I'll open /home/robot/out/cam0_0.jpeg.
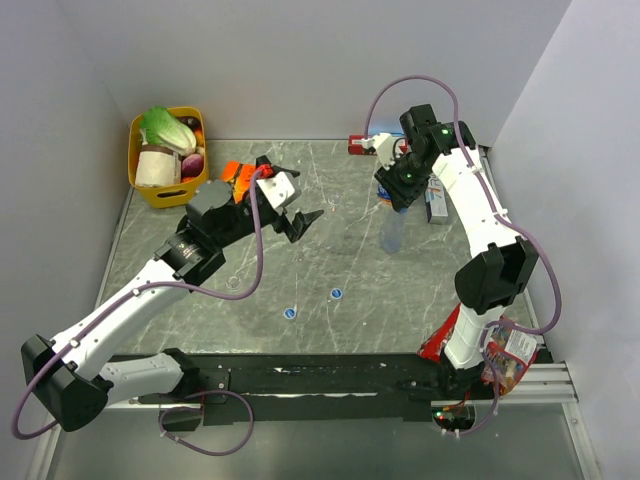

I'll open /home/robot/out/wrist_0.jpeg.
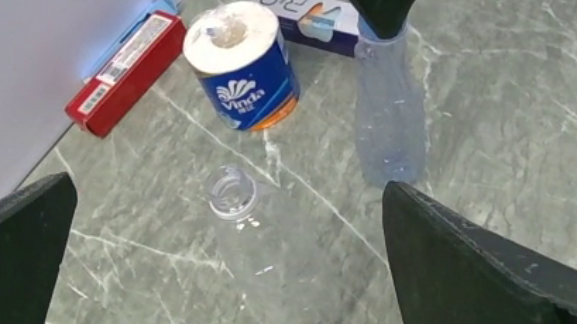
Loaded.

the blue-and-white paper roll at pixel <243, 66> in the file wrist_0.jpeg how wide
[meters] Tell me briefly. 0.096 m or so.
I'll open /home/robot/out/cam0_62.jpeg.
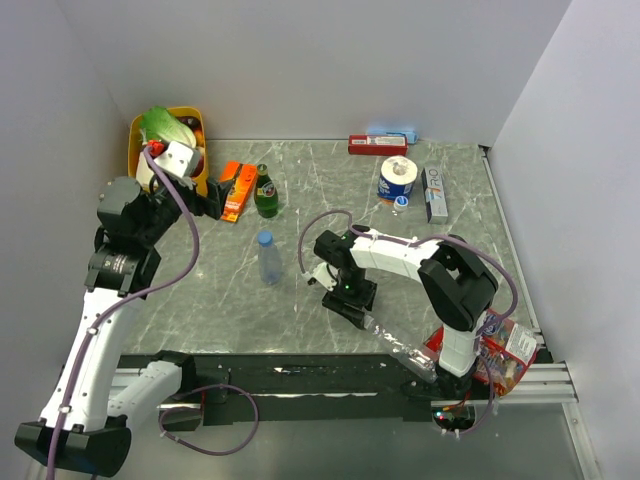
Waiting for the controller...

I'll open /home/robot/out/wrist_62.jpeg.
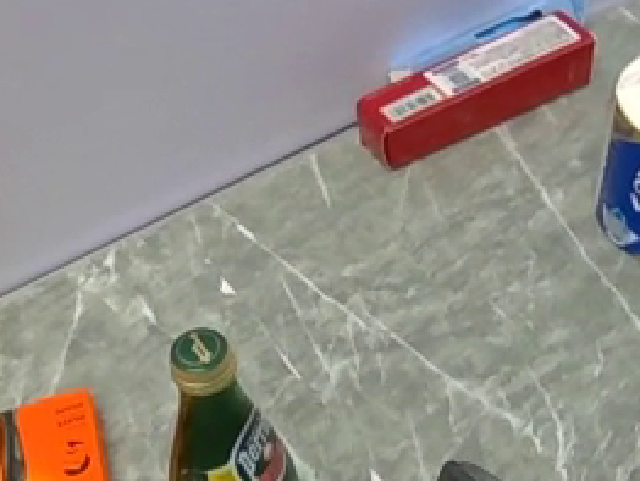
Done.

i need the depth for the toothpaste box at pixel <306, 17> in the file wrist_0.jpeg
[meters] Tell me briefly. 0.661 m or so.
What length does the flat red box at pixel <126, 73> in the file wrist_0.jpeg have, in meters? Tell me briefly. Best guess, 0.193 m.
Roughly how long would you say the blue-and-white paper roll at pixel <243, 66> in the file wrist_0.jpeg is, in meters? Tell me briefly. Somewhere around 0.140 m.
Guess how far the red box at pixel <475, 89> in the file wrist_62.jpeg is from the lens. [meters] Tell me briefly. Maybe 0.718 m.
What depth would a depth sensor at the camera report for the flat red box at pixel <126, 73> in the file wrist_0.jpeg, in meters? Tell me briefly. About 0.692 m from the camera.
